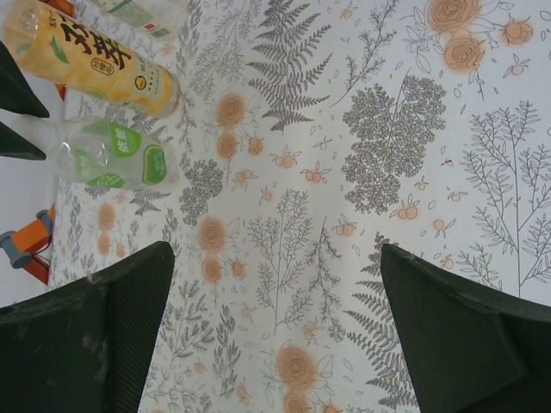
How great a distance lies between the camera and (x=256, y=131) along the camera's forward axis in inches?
14.83

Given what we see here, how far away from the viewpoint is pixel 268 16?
1.226 ft

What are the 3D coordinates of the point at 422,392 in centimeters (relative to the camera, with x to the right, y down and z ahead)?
(5.1, 6.3, 11.3)

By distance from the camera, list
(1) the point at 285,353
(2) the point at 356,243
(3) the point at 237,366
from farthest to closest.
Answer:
1. (3) the point at 237,366
2. (1) the point at 285,353
3. (2) the point at 356,243

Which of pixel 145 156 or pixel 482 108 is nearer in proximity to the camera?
pixel 482 108

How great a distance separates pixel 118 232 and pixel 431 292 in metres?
0.46

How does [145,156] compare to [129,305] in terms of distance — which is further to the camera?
[145,156]

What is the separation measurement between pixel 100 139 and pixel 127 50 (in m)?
0.12

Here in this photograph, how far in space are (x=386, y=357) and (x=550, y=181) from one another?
0.20 meters

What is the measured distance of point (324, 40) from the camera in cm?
34.2

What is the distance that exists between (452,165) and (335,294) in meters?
0.16

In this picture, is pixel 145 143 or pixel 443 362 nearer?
pixel 443 362

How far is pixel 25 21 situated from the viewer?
279mm

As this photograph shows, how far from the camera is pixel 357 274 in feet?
1.05

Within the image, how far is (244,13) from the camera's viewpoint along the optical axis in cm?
38.8

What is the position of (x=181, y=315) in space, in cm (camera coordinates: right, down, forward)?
(-11.4, 13.5, 42.0)

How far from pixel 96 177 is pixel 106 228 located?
0.632 feet

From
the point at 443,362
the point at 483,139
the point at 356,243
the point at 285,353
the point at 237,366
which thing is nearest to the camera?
the point at 443,362

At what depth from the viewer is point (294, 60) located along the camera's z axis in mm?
357

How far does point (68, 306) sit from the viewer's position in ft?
0.25

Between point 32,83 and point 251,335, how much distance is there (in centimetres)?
53.0

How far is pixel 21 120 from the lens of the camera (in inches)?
10.61

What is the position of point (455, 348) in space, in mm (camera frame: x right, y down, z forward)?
(50, 38, 91)
